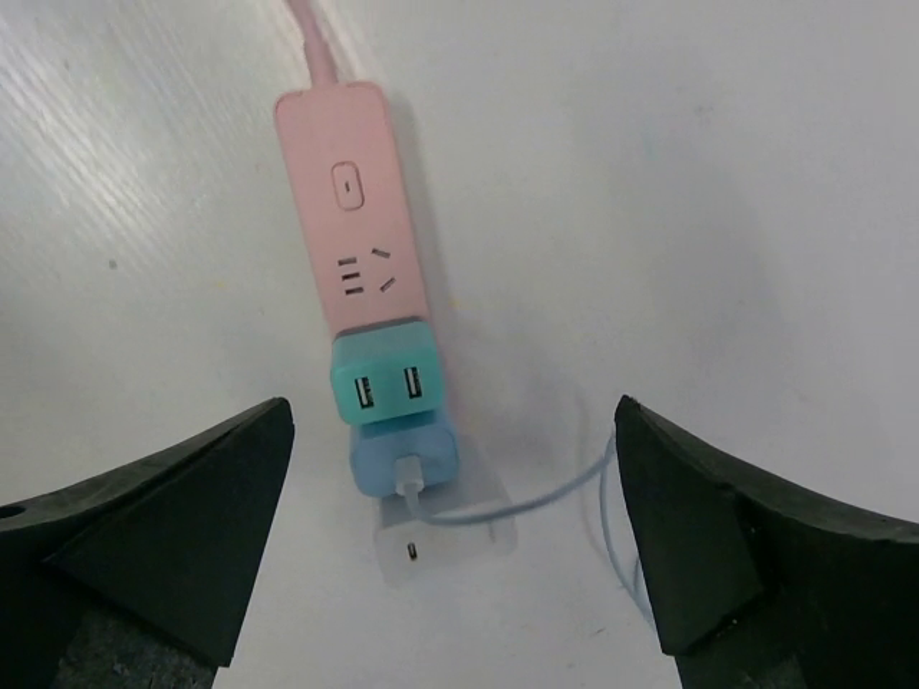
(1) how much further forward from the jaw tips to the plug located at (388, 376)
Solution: around 39 mm
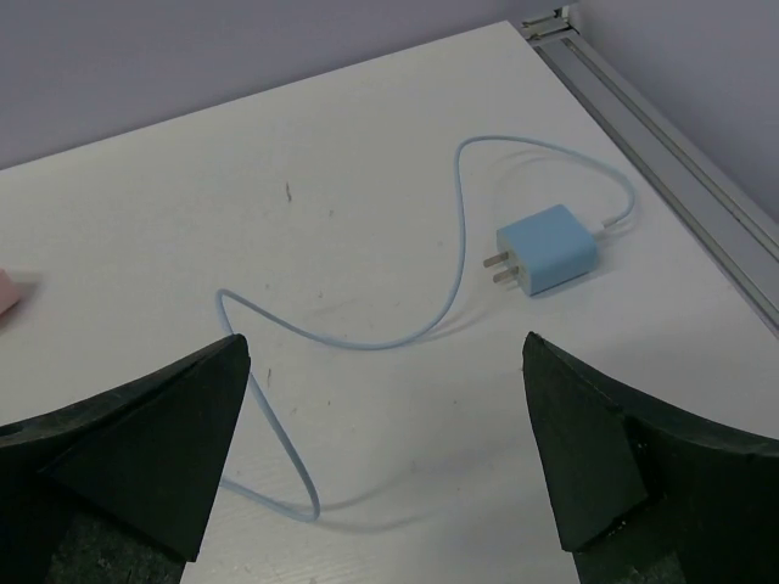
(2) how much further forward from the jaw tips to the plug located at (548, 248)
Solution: around 111 mm
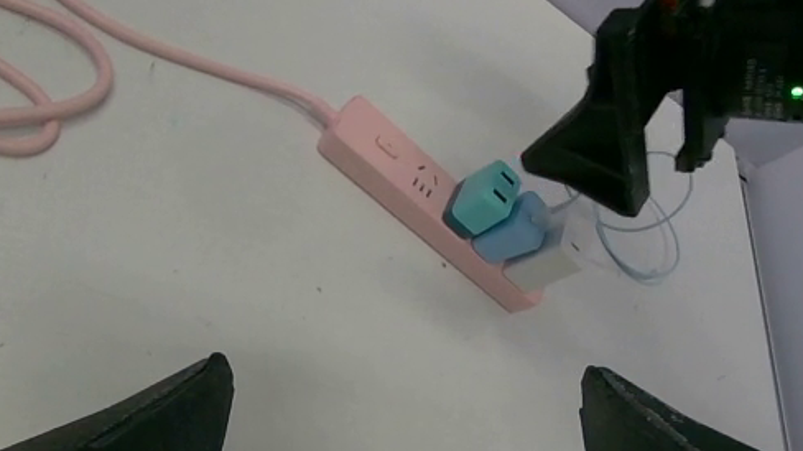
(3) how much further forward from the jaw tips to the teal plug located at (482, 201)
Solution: around 239 mm
